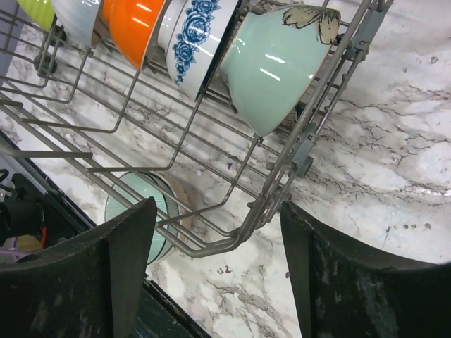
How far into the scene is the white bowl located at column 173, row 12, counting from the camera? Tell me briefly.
About 243 mm.
